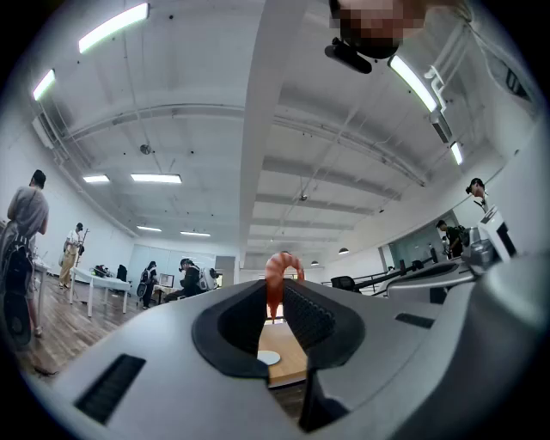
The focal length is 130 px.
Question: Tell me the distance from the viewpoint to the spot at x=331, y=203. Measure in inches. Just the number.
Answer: 179.1

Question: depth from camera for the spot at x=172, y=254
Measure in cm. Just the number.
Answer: 458.6

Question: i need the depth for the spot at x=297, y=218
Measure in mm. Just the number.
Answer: 5421

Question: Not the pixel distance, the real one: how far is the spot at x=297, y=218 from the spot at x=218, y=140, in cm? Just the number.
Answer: 411.6

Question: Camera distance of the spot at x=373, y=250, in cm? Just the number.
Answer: 519.4

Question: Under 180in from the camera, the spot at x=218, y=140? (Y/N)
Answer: Y

